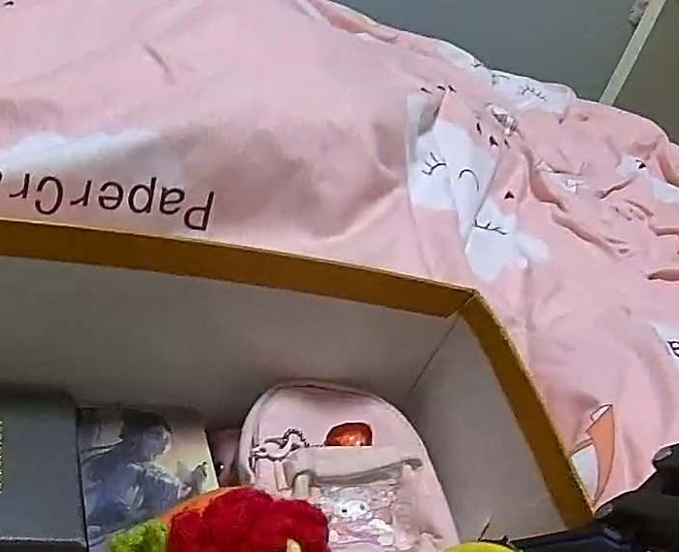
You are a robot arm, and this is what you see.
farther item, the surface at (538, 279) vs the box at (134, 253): The surface at (538, 279).
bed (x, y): (37, 78)
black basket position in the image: Not visible.
